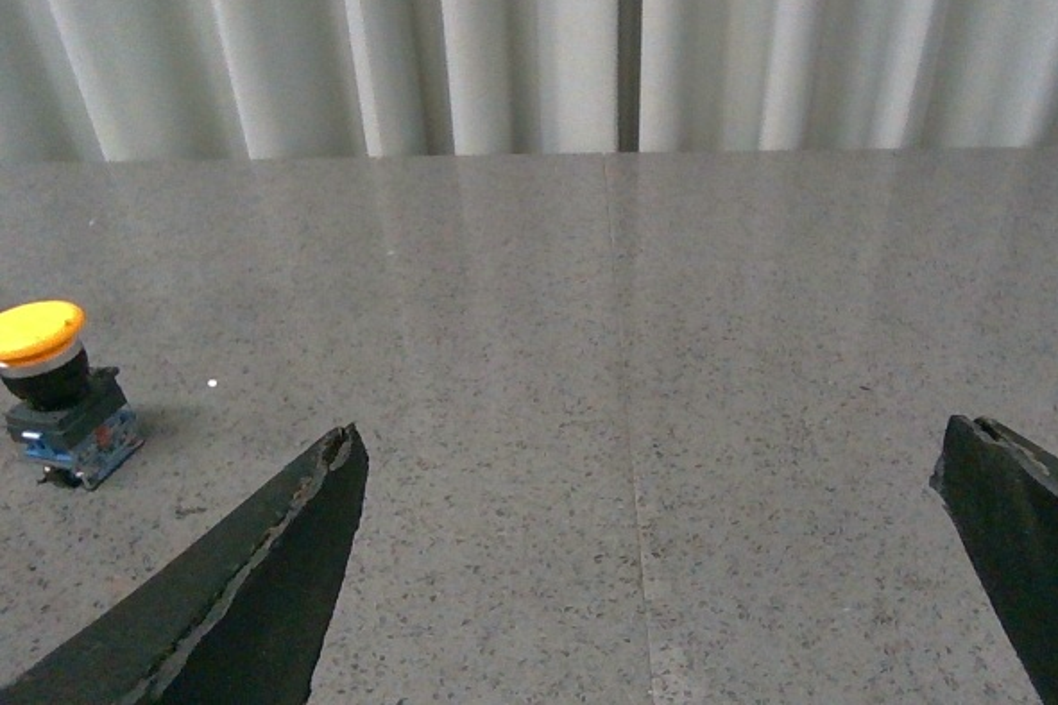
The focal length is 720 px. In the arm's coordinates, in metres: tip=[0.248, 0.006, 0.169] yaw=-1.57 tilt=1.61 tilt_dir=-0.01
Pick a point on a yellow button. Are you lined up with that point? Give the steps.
Yellow button: pixel (38, 330)
Going straight down, the gripper lands: below the picture
Error right in the picture ~ -0.229 m
Error up in the picture ~ 0.168 m
Picture right, in the arm's axes = (cos(yaw), sin(yaw)) = (cos(-1.57), sin(-1.57)) = (0.001, -1.000)
Picture up, in the arm's axes = (-sin(yaw), cos(yaw)) = (1.000, 0.001)
Move = error right * picture right + error up * picture up = -0.229 * (0.001, -1.000) + 0.168 * (1.000, 0.001) = (0.168, 0.229) m
Goal = tip + move = (0.248, 0.006) + (0.168, 0.229) = (0.416, 0.235) m
Length of the move = sqrt(0.168**2 + 0.229**2) = 0.284 m
Lined up (within 0.02 m)? 0.284 >= 0.02, so no
